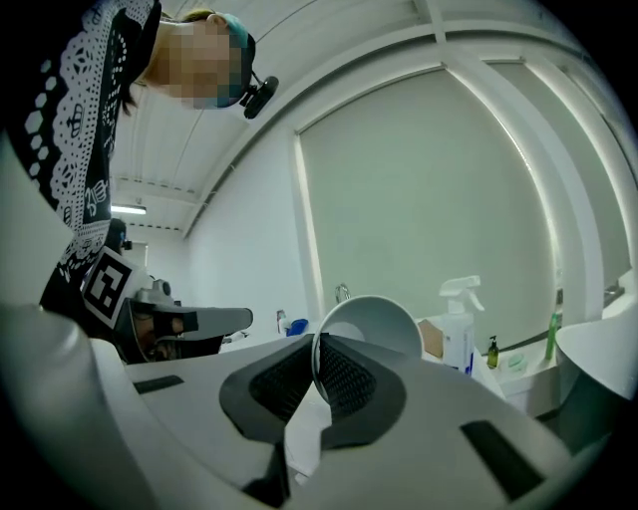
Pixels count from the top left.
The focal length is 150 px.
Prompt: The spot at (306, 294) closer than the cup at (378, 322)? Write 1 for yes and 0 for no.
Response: 0

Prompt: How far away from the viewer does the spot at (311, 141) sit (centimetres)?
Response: 116.7 cm

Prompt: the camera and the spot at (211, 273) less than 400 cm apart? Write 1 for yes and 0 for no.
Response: 1

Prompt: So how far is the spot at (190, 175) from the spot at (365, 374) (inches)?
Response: 118.2 in

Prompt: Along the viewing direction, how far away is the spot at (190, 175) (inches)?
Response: 68.1 in

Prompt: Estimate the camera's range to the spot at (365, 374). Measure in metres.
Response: 0.059 m

